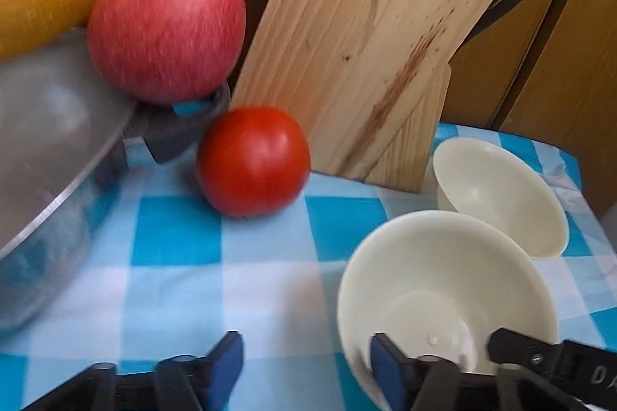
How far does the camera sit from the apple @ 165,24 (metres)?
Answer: Roughly 0.123 metres
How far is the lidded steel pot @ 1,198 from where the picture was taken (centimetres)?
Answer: Roughly 16.9 centimetres
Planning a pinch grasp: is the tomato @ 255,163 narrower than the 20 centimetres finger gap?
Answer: Yes
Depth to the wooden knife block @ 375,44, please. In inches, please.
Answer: Roughly 7.2 inches
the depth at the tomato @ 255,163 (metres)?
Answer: Roughly 0.193 metres
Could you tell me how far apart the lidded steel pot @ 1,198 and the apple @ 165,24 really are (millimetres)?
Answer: Roughly 151 millimetres
